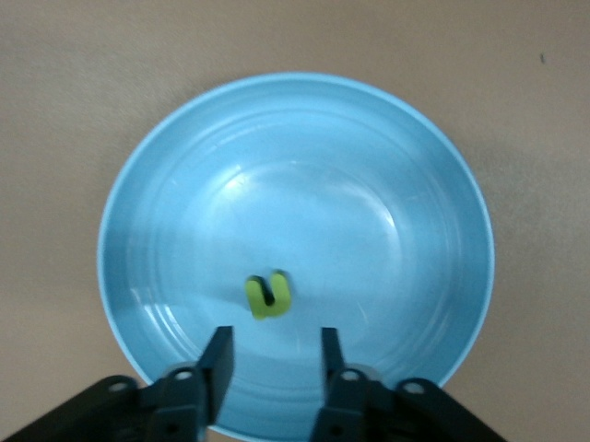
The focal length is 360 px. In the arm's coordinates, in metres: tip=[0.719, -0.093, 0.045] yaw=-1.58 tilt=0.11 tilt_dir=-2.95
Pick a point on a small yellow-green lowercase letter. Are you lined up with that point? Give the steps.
Small yellow-green lowercase letter: pixel (267, 295)
Spot straight below the gripper: (278, 318)
Error right in the picture ~ -0.006 m
Error up in the picture ~ 0.015 m
Picture right, in the arm's axes = (cos(yaw), sin(yaw)) = (cos(-1.58), sin(-1.58)) = (-0.009, -1.000)
Picture up, in the arm's axes = (-sin(yaw), cos(yaw)) = (1.000, -0.009)
Move = error right * picture right + error up * picture up = -0.006 * (-0.009, -1.000) + 0.015 * (1.000, -0.009) = (0.015, 0.006) m
New position = tip + move = (0.719, -0.093) + (0.015, 0.006) = (0.734, -0.087) m
Distance to move = sqrt(0.015**2 + 0.006**2) = 0.016 m
Lined up (within 0.02 m)? 0.016 < 0.02, so yes
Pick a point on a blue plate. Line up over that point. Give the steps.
Blue plate: pixel (295, 157)
Spot straight below the gripper: (278, 318)
Error right in the picture ~ 0.011 m
Error up in the picture ~ 0.091 m
Picture right, in the arm's axes = (cos(yaw), sin(yaw)) = (cos(-1.58), sin(-1.58)) = (-0.009, -1.000)
Picture up, in the arm's axes = (-sin(yaw), cos(yaw)) = (1.000, -0.009)
Move = error right * picture right + error up * picture up = 0.011 * (-0.009, -1.000) + 0.091 * (1.000, -0.009) = (0.091, -0.012) m
New position = tip + move = (0.719, -0.093) + (0.091, -0.012) = (0.810, -0.105) m
Distance to move = sqrt(0.091**2 + (-0.012)**2) = 0.092 m
Lined up before moving (within 0.02 m)? 0.092 >= 0.02, so no
